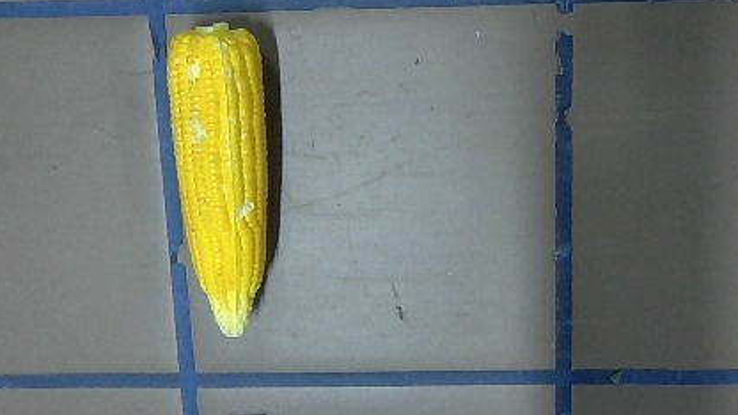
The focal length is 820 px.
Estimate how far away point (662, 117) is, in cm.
48.7
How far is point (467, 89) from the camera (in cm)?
48.8
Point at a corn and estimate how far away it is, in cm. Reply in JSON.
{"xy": [215, 71], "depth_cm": 44.4}
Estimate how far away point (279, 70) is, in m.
0.49
